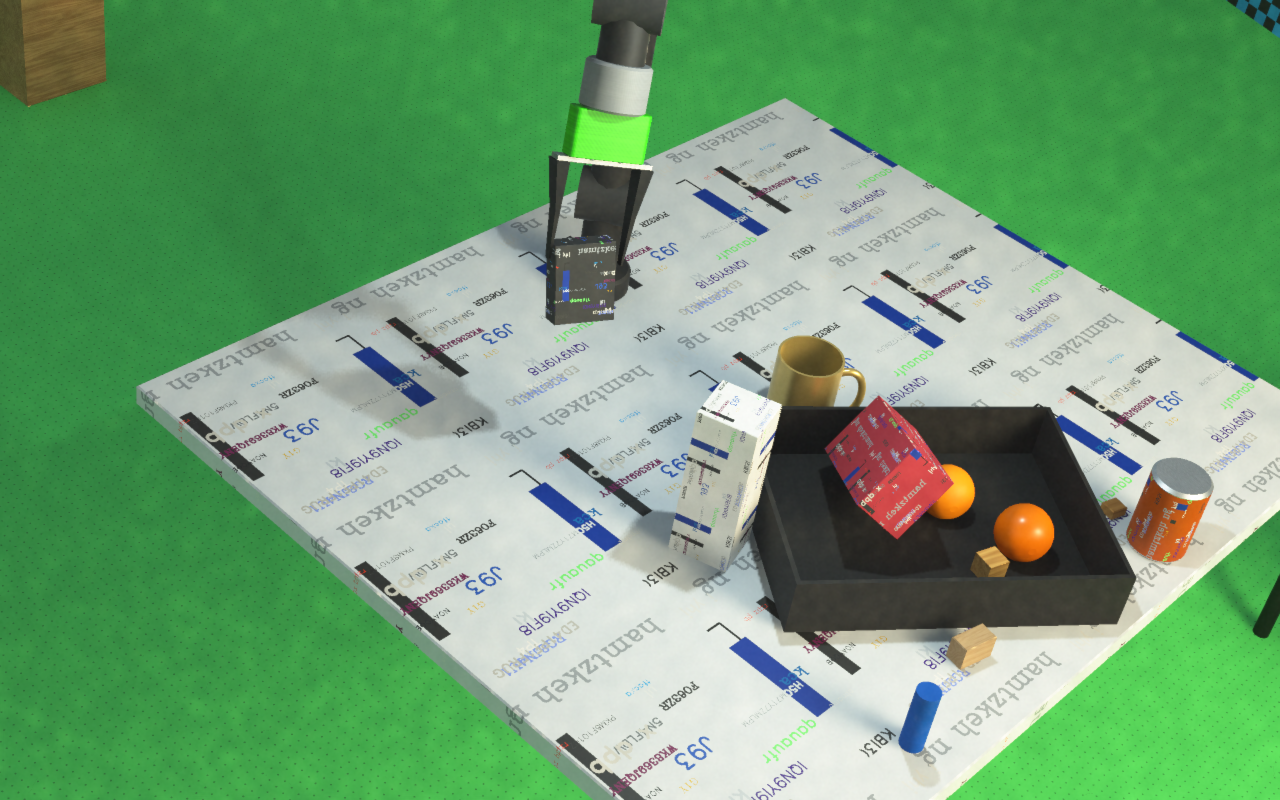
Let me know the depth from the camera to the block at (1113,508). 7.8 ft
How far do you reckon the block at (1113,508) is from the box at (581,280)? 2.4 ft
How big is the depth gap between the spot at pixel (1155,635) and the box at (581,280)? 3.5 ft
